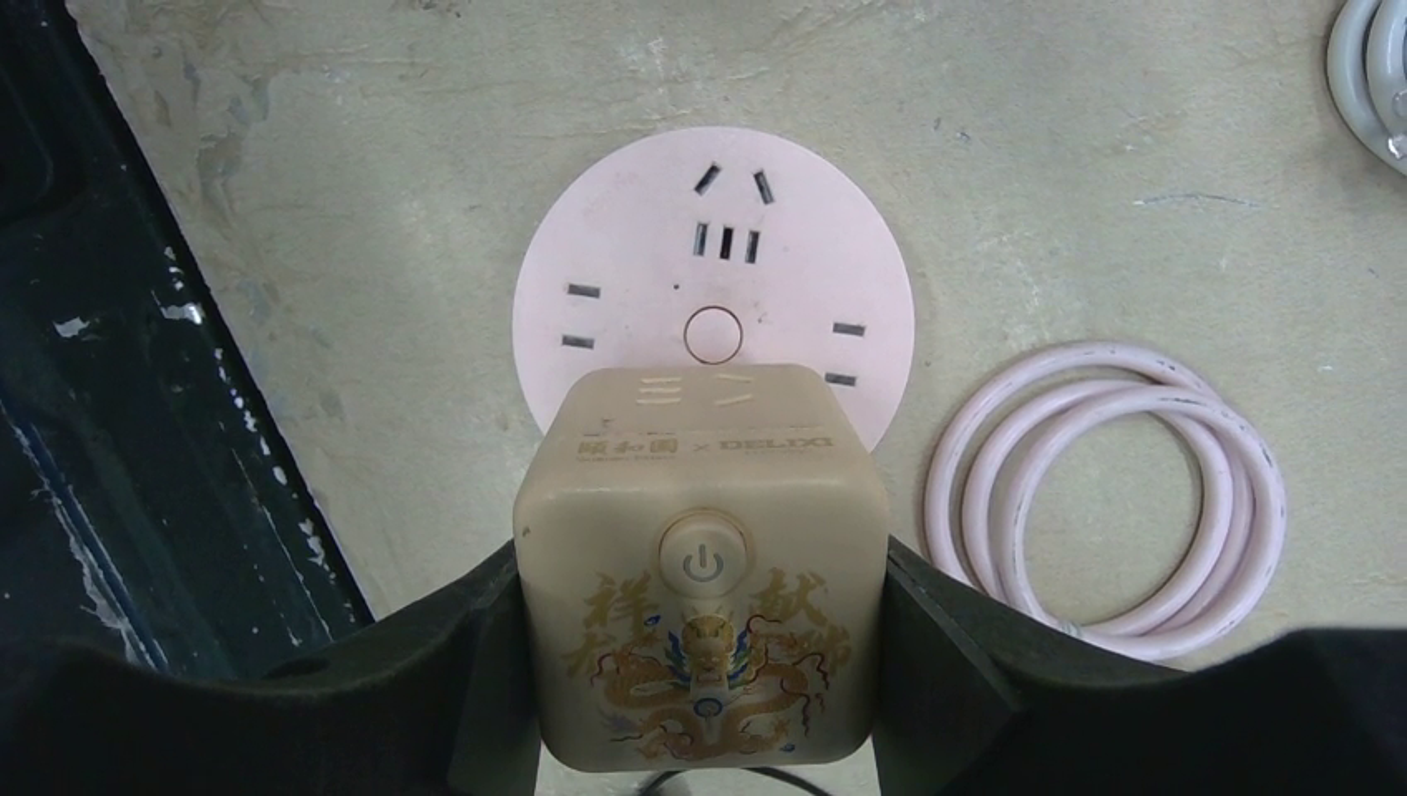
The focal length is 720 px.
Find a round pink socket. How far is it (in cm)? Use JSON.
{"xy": [715, 257], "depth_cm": 17.6}
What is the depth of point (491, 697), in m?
0.089
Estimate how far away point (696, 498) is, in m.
0.108
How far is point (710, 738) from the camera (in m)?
0.113
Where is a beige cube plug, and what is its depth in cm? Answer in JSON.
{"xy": [701, 513], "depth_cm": 10.8}
